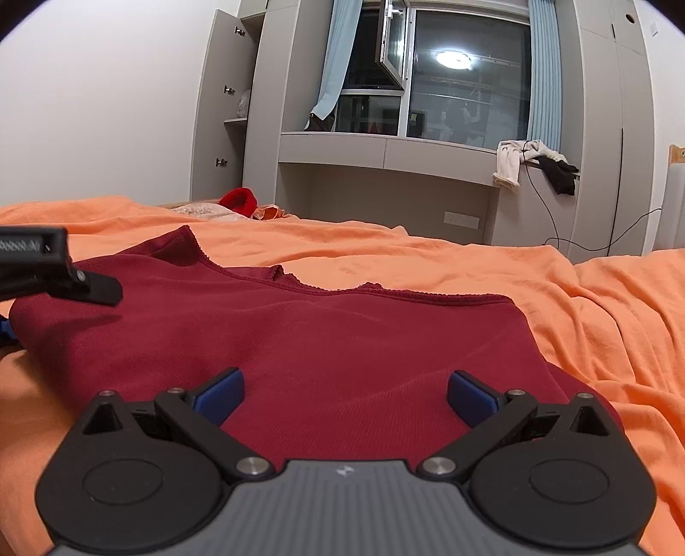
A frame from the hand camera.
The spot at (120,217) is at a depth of 54.3cm.
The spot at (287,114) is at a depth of 186.5cm.
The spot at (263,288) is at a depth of 31.1cm.
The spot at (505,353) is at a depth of 21.5cm.
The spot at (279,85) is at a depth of 175.3cm.
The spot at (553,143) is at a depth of 165.6cm.
